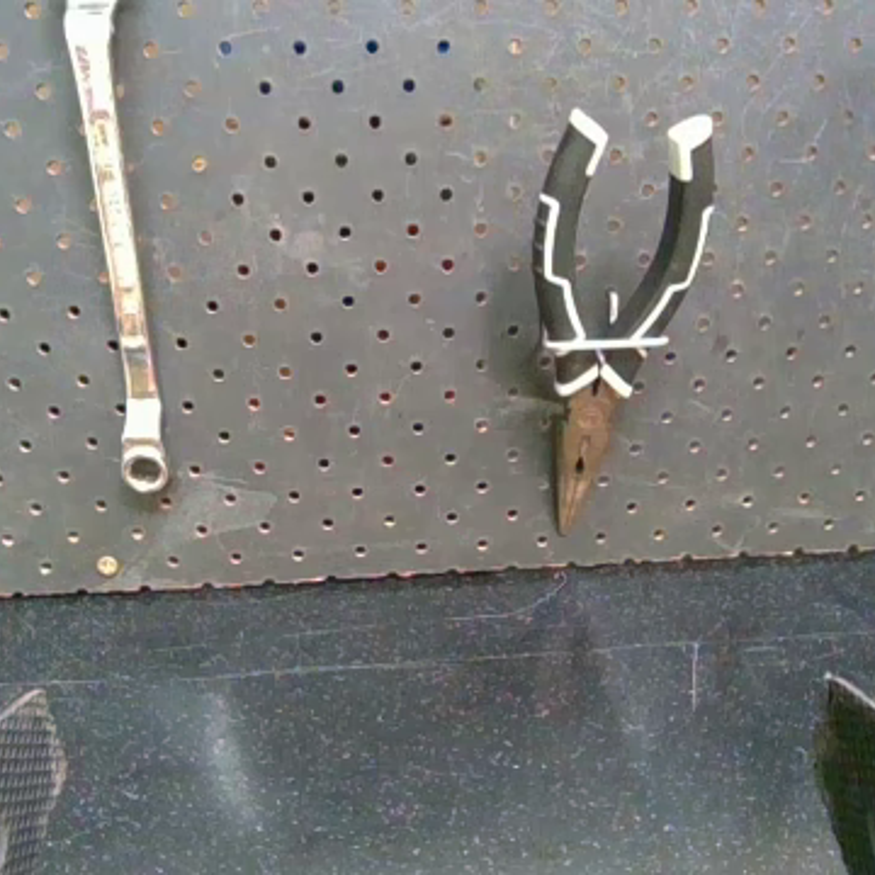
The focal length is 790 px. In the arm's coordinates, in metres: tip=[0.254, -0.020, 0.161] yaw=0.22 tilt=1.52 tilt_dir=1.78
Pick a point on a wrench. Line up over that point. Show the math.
Wrench: pixel (113, 234)
Where the gripper would land: below the picture
Gap right in the picture ≈ -0.123 m
Gap up in the picture ≈ 0.208 m
Picture right, in the arm's axes = (cos(yaw), sin(yaw)) = (cos(0.22), sin(0.22)) = (0.976, 0.218)
Picture up, in the arm's axes = (-sin(yaw), cos(yaw)) = (-0.218, 0.976)
Move = gap right × picture right + gap up × picture up = -0.123 × (0.976, 0.218) + 0.208 × (-0.218, 0.976) = (-0.165, 0.176) m
Target = tip + move = (0.254, -0.020) + (-0.165, 0.176) = (0.089, 0.156) m
Distance to move = √((-0.165)² + 0.176²) = 0.241 m
Lined up to begin with (within 0.02 m)? 0.241 ≥ 0.02, so no
